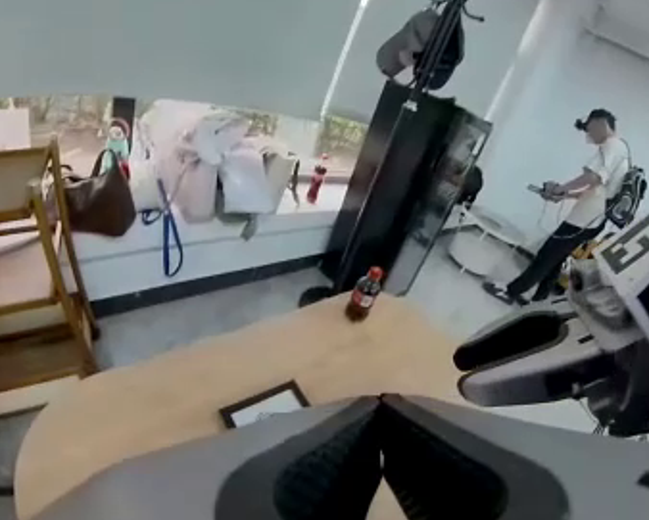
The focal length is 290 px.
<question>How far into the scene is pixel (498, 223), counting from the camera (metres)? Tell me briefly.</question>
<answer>Roughly 2.03 meters from the viewpoint.</answer>
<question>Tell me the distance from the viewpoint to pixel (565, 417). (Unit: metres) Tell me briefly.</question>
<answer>About 1.04 meters from the camera.</answer>
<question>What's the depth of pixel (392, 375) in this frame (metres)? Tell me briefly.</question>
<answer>Approximately 0.64 meters.</answer>
